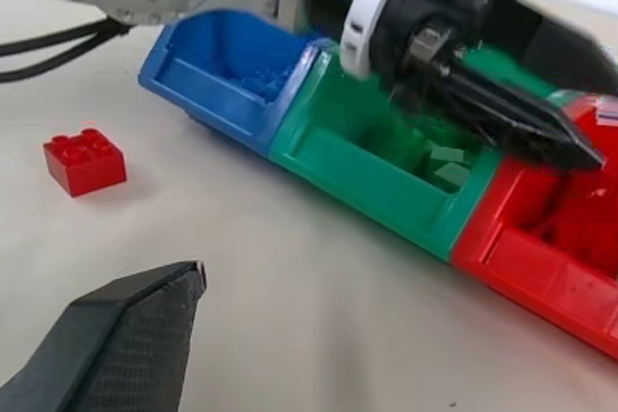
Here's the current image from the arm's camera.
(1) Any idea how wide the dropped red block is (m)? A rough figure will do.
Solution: approximately 0.04m
